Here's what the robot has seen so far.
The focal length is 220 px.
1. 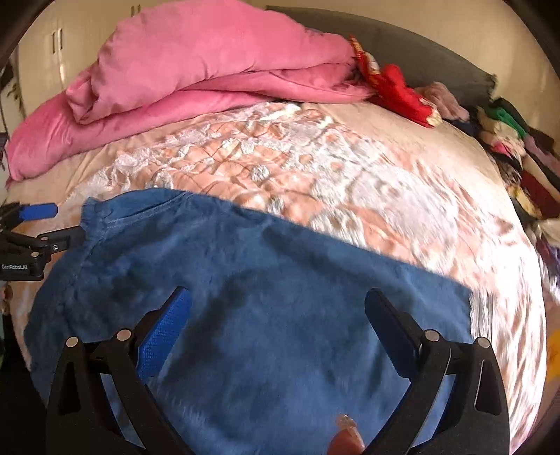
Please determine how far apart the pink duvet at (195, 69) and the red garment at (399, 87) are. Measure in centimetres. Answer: Roughly 71.9 centimeters
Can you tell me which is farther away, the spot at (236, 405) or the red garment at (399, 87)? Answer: The red garment at (399, 87)
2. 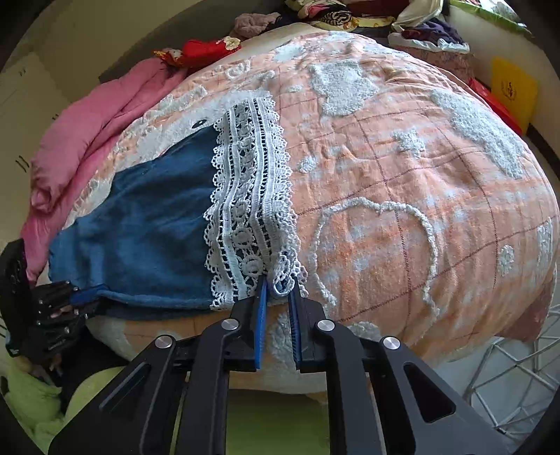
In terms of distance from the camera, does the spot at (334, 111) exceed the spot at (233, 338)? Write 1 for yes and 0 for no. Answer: 1
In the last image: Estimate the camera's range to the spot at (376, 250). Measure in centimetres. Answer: Roughly 12.0 centimeters
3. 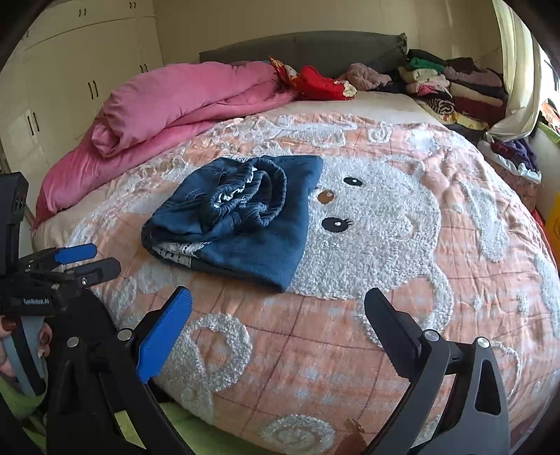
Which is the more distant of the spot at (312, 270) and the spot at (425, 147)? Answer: The spot at (425, 147)
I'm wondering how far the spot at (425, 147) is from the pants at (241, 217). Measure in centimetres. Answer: Roughly 47.1 centimeters
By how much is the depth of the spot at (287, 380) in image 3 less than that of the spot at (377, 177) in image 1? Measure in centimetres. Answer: 16.6 centimeters
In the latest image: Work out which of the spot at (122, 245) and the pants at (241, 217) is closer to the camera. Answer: The pants at (241, 217)
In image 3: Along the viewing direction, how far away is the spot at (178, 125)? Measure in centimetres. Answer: Roughly 63.2 centimeters
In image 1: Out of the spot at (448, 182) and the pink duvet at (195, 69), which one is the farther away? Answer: The spot at (448, 182)
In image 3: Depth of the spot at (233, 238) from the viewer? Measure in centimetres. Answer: Roughly 22.8 centimeters
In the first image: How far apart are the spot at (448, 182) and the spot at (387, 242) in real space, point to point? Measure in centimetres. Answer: Roughly 28.3 centimeters
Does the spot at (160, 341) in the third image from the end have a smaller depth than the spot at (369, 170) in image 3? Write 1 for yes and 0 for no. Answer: 1
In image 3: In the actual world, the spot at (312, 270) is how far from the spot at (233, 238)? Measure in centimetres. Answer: Roughly 8.9 centimeters
